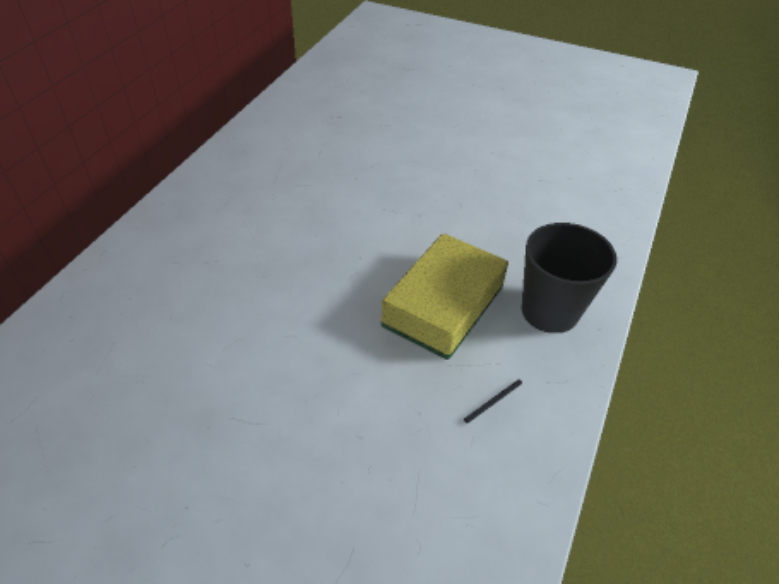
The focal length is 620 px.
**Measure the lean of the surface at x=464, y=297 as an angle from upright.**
90 deg

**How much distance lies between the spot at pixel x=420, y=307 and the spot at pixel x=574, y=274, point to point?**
0.154 m

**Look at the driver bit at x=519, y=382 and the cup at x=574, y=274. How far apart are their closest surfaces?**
0.064 m

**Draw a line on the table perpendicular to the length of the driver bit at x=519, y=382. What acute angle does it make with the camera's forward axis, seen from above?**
39 deg

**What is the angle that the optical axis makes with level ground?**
46 deg

